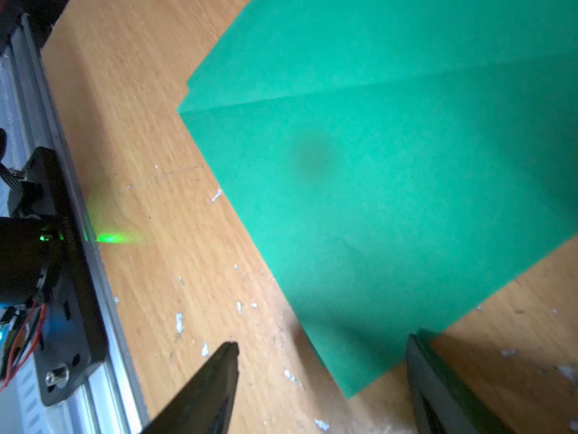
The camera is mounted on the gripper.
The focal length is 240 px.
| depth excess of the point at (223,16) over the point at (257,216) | 3 centimetres |
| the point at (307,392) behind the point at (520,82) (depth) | 3 centimetres |
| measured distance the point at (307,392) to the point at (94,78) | 30 centimetres |
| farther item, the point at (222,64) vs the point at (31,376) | the point at (31,376) |
